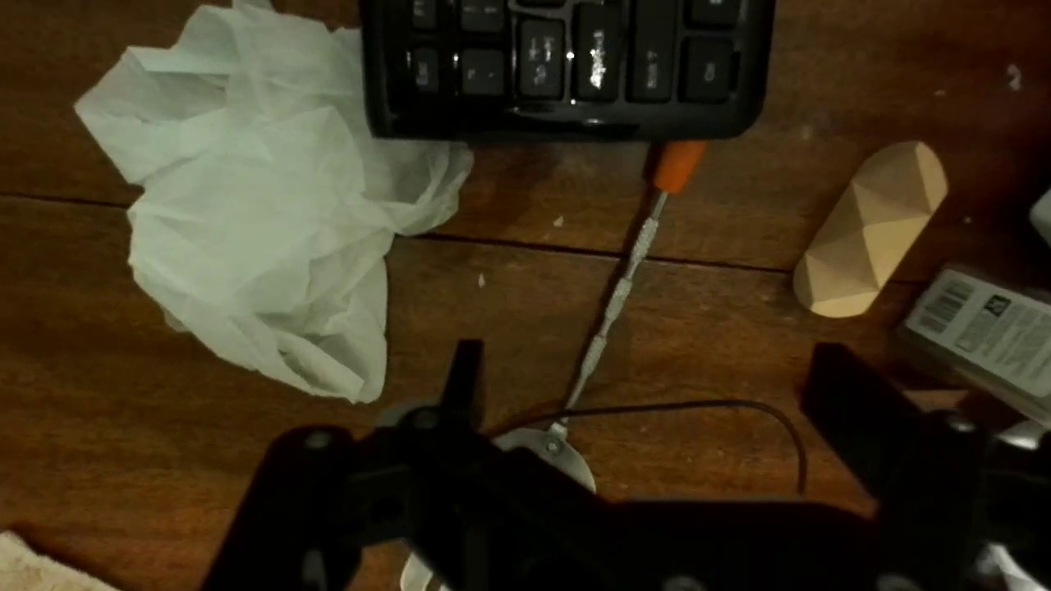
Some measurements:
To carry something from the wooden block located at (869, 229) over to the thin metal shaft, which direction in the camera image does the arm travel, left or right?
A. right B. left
B.
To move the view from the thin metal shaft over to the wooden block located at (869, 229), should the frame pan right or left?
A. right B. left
A.
